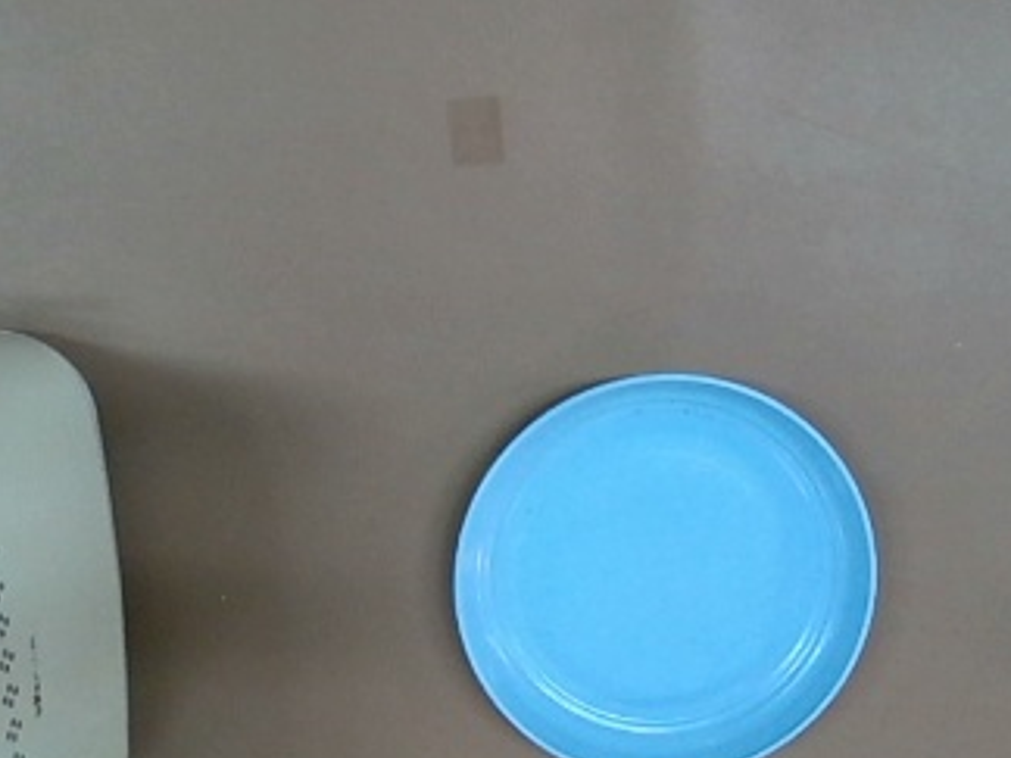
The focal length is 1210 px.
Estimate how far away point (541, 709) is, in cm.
58.4
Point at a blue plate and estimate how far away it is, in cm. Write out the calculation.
Location: (666, 556)
Edge pixels: (457, 578), (878, 578)
Size in pixels = 878 - 457 = 421 px
True size ≈ 19.9 cm
Depth = focal length · true size / size in pixels = 1210 · 19.9 / 421 = 57.2 cm
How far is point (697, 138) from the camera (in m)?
0.55
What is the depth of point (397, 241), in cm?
55.5
